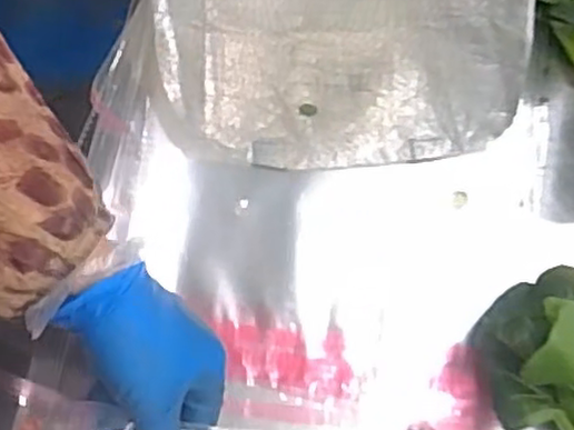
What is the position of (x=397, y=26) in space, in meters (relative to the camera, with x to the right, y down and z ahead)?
(0.075, -0.131, 0.542)

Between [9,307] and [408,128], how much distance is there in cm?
29.8

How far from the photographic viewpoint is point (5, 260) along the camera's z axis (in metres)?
0.309

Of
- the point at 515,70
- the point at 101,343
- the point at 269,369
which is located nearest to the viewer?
the point at 101,343

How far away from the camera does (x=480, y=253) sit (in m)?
0.510

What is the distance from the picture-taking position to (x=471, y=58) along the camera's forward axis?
20.72 inches

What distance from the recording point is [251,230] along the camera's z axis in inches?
19.07

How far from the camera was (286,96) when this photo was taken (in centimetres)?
51.6

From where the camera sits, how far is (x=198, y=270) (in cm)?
47.2

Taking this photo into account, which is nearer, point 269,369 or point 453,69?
point 269,369

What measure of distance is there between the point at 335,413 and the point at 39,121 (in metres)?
0.251

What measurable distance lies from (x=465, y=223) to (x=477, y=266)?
0.028 metres

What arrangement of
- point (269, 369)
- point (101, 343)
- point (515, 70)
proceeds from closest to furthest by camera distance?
1. point (101, 343)
2. point (269, 369)
3. point (515, 70)

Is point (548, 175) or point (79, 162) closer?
point (79, 162)

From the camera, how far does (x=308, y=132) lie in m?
0.509

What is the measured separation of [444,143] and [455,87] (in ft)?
0.132

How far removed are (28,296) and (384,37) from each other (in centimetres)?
32.2

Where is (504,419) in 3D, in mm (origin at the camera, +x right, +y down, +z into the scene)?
(118, 114, 447)

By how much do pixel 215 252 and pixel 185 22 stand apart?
0.154 m

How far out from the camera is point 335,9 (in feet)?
1.775

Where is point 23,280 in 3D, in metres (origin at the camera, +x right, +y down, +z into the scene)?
(-0.113, 0.028, 0.313)

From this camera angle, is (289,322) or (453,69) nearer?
(289,322)

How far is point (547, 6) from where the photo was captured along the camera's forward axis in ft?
1.706
